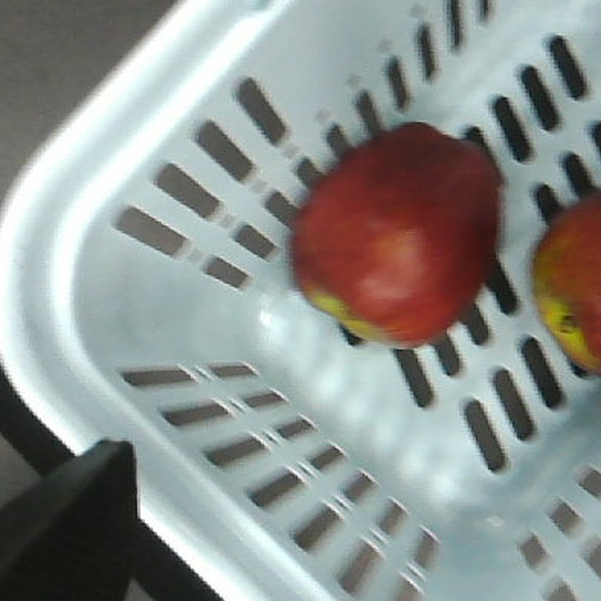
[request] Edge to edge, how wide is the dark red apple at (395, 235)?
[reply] About 6.8 centimetres across.
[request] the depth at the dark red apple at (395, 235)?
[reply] Its depth is about 25.9 centimetres.
